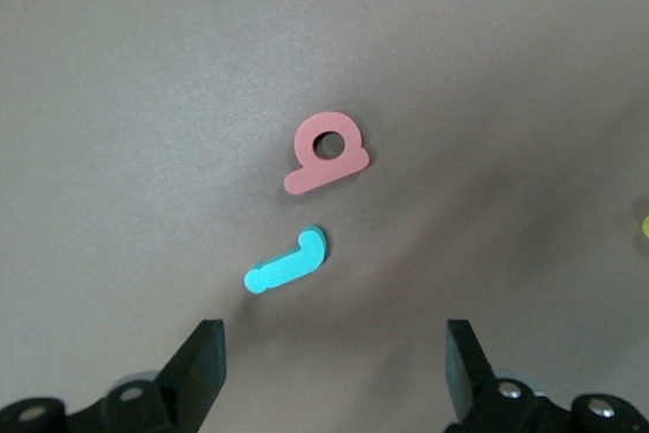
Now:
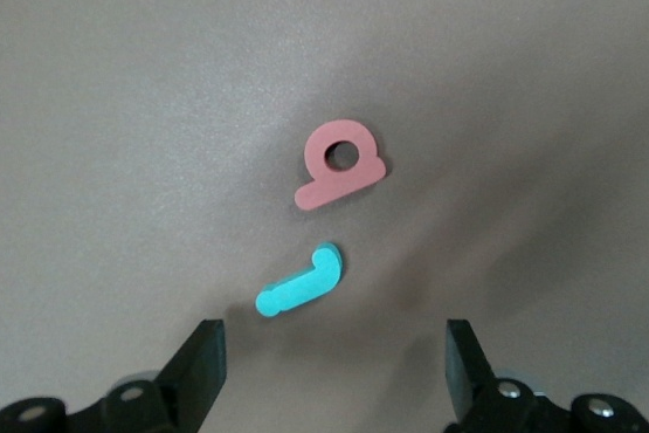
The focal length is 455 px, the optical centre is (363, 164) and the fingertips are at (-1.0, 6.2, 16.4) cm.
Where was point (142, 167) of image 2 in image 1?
[140, 151]
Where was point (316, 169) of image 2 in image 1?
[304, 156]
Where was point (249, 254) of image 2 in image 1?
[239, 235]
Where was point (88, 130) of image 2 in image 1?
[89, 114]
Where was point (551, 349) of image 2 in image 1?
[526, 337]
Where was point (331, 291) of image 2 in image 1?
[316, 271]
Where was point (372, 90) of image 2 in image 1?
[359, 85]
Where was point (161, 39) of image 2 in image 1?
[162, 30]
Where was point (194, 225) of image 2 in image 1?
[188, 206]
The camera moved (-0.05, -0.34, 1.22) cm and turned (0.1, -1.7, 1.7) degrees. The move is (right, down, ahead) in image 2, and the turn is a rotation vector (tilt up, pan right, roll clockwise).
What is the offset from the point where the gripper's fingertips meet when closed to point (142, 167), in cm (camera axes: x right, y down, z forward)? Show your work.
Same point in image 1: (140, 151)
Lens distortion: small
Corrected for the turn = (140, 151) rotated by (-0.1, 1.7, -1.7) degrees = (156, 158)
Parallax in x = 156 − 142 = 14 px
Pixels from centre = 156 − 363 = -207 px
Depth = (focal length × move right − pixels from centre × move ahead) ÷ parallax = (455 × (-0.05) − (-207) × 1.22) ÷ 14 = (-22.75 − (-252.54)) ÷ 14 = 229.79 ÷ 14 = 16.4 cm
Right of the camera = (x − centre x) × depth ÷ focal length = (142 − 363) × 16.4 ÷ 455 = -8.0 cm
Down from the camera = (y − centre y) × depth ÷ focal length = (167 − 164) × 16.4 ÷ 455 = 0.1 cm
From the fingertips = (right, down, depth) − fingertips = (-8.0, 0.1, 16.4) − (-1.0, 6.2, 16.4) = (-7.0, -6.1, 0.0) cm
Between the fingers? no
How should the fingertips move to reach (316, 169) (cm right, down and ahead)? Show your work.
Same point in image 1: (304, 156)
Lens distortion: small, but there's too little parallax to triangulate reliably
Estimated depth ≈ 15.4 cm
Right of the camera = (x − centre x) × depth ÷ focal length = (316 − 363) × 15.4 ÷ 455 = -1.6 cm
Down from the camera = (y − centre y) × depth ÷ focal length = (169 − 164) × 15.4 ÷ 455 = 0.2 cm
From the fingertips = (right, down, depth) − fingertips = (-1.6, 0.2, 15.4) − (-1.0, 6.2, 16.4) = (-0.6, -6.0, -1.0) cm
Between the fingers? no
